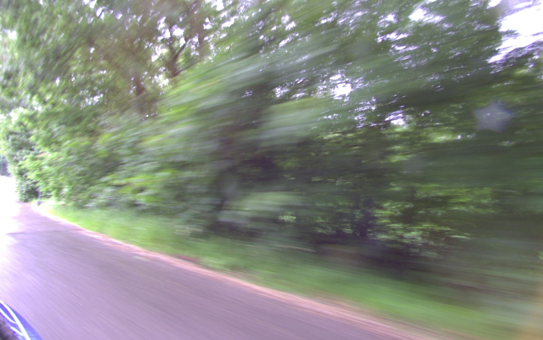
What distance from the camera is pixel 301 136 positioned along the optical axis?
3.34 meters

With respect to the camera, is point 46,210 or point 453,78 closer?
point 453,78

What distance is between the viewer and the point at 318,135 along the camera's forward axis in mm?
3197

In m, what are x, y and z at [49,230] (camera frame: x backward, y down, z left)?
(-9.53, 1.88, 7.09)

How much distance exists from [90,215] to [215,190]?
8487mm

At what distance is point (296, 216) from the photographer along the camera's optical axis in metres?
7.59

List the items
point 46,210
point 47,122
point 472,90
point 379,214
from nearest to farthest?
point 472,90 → point 379,214 → point 47,122 → point 46,210

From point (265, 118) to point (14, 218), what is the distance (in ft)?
47.5

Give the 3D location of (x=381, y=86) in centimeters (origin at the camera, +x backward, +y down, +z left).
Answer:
(-313, -82, -111)

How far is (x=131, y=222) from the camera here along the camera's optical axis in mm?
8467

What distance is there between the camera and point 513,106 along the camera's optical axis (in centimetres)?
372

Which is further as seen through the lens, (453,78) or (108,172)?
(108,172)

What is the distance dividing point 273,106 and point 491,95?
2.59 m

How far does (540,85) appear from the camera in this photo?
3.50m

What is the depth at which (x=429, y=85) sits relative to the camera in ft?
8.51

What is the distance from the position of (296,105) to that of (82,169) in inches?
402

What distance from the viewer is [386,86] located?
3056 mm

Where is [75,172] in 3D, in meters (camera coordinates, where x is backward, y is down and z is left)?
(-12.54, 0.09, 8.21)

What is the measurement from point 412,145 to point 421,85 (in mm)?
2474

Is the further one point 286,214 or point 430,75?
point 286,214

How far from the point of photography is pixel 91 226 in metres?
9.73

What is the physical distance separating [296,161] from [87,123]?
29.1 ft

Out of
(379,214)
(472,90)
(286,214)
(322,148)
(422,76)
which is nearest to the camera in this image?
(422,76)
